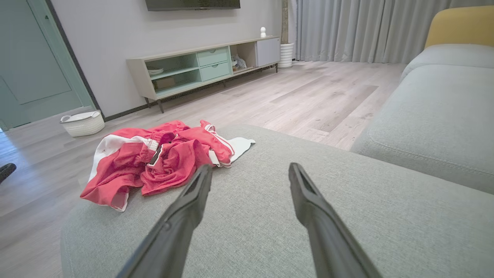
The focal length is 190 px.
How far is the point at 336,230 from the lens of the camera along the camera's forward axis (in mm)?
68

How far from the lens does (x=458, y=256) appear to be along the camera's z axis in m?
0.190

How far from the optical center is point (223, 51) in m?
2.170

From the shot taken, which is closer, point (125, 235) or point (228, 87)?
point (125, 235)

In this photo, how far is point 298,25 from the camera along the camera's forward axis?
11.382 ft

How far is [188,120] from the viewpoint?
1.675 m

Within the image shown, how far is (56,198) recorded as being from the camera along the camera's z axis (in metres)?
0.960

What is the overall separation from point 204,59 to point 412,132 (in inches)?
80.64

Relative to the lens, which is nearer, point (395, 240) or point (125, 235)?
point (395, 240)

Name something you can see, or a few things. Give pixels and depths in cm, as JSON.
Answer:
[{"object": "garment", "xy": [161, 158], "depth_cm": 34.8}]

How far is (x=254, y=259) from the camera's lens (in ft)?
0.730

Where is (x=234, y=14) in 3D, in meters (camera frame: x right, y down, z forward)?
(-0.177, -1.882, 2.511)

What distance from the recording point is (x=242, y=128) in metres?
0.571

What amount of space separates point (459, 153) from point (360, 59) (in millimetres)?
3406

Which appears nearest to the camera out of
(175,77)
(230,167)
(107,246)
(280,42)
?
(107,246)

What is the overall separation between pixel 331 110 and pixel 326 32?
2548 millimetres

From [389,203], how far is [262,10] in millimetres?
3406

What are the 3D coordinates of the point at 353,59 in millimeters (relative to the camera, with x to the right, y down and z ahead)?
(1774, -1618, 3144)
